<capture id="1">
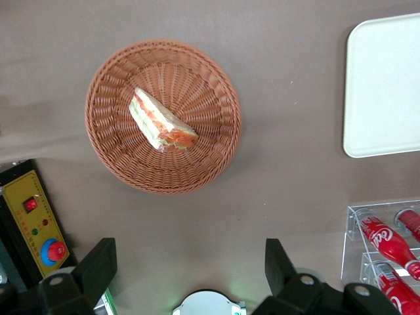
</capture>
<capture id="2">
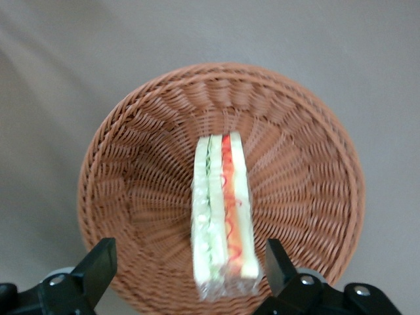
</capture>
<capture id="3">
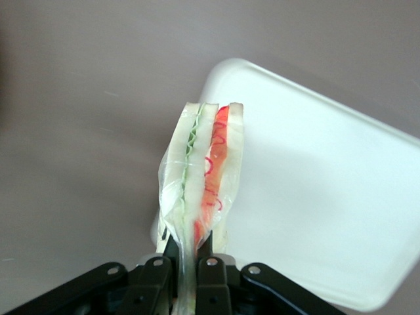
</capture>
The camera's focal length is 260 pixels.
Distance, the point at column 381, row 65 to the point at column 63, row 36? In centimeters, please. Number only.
36.1
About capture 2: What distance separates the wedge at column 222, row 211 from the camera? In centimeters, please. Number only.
21.3
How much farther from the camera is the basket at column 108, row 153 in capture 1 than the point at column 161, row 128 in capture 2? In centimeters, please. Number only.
22.0
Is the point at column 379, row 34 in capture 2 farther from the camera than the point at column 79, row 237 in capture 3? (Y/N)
N
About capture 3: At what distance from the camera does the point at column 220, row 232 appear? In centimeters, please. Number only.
15.3
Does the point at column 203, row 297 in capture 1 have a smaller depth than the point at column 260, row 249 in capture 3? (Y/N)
N
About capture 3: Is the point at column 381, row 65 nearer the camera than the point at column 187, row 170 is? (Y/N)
N
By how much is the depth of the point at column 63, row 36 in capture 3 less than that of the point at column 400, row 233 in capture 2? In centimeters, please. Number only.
4.3
